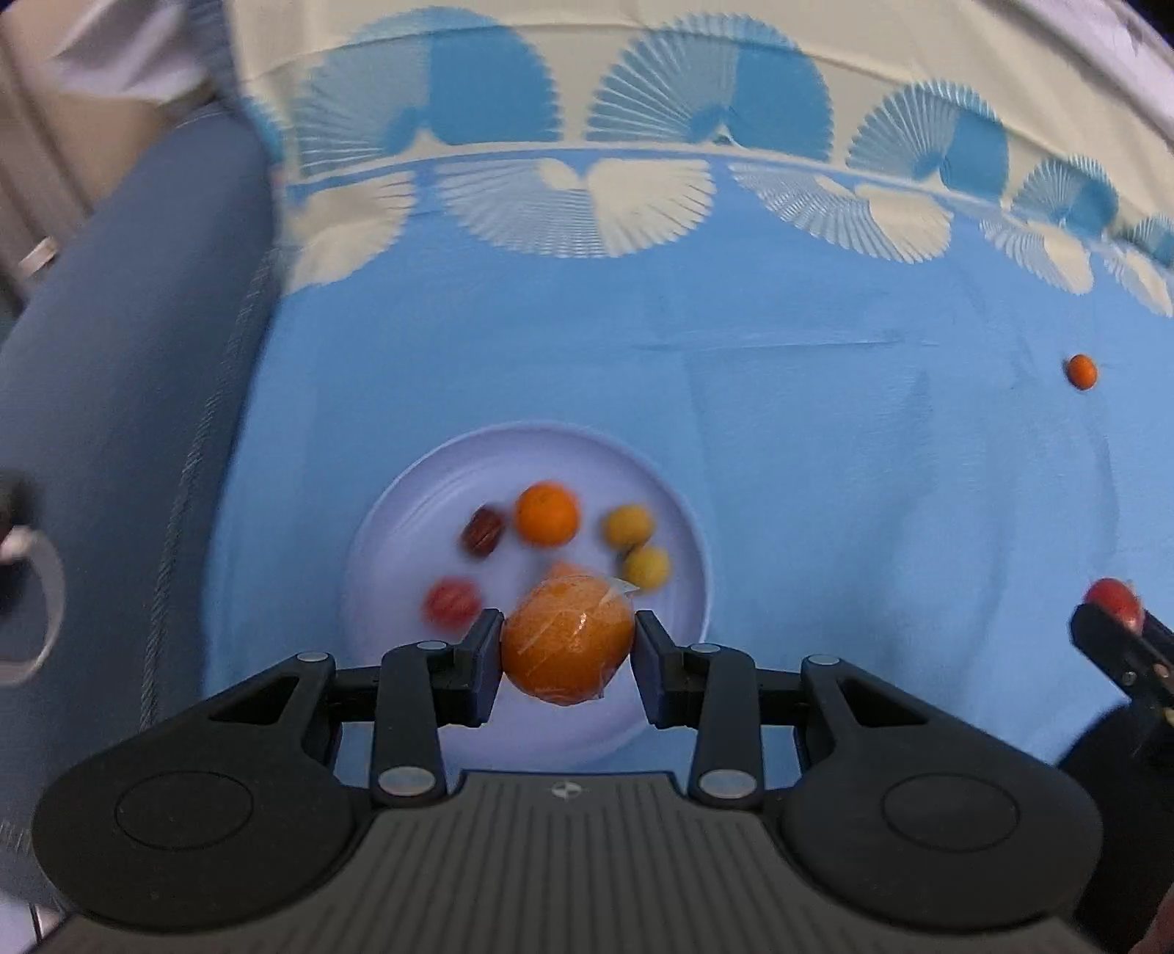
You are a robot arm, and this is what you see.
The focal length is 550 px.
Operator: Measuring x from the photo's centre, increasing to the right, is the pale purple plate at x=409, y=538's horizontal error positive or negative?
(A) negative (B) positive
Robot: (A) negative
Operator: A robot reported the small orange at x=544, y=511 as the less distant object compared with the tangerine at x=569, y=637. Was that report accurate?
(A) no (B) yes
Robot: (A) no
